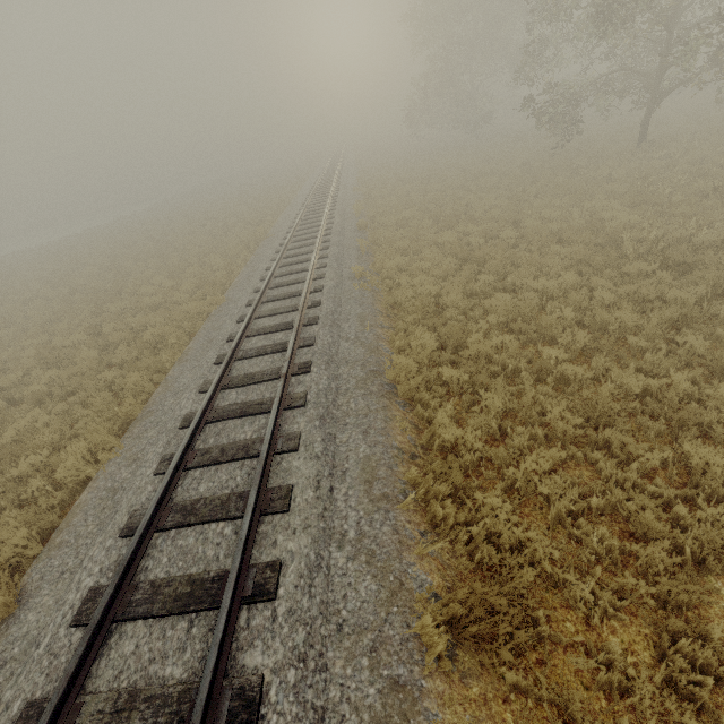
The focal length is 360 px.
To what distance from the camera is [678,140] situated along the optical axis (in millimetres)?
17625

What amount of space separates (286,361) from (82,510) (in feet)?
14.0

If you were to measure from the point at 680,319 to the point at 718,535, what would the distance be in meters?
4.40

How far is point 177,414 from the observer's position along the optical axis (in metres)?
7.41

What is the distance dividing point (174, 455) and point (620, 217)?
14.0 m

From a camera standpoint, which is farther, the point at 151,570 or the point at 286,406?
the point at 286,406

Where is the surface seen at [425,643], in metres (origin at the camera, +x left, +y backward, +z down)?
(-0.64, -3.62, 2.81)

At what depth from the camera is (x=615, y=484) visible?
195 inches

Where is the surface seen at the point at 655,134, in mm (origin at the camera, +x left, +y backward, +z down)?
(-17220, -21234, -13371)

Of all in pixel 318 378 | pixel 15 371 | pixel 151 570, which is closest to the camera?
pixel 151 570

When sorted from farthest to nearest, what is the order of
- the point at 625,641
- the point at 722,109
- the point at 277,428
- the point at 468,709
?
the point at 722,109 > the point at 277,428 > the point at 625,641 > the point at 468,709

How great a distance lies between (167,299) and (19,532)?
10.8 metres

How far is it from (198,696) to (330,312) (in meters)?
7.96

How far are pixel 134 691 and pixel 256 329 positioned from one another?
7.46 meters

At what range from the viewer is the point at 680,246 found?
9.37 m

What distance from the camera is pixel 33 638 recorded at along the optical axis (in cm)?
438

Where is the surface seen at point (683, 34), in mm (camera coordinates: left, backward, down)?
(-14989, -16859, -15252)

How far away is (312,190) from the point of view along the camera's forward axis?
90.4 feet

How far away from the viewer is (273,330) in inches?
373

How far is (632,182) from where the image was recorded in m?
14.6

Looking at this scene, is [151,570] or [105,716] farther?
[151,570]

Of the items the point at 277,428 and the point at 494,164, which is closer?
the point at 277,428

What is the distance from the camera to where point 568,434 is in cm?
547
